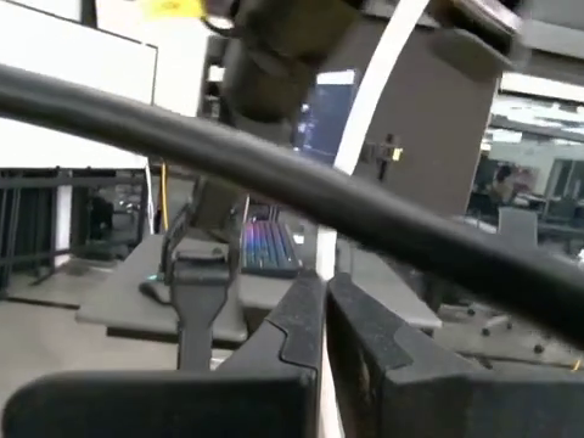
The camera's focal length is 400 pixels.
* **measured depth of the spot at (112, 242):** 321.4 cm
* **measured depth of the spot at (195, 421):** 3.5 cm
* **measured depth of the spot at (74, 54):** 241.5 cm
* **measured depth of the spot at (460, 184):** 328.1 cm
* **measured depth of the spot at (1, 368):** 185.9 cm
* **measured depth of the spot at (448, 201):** 330.4 cm
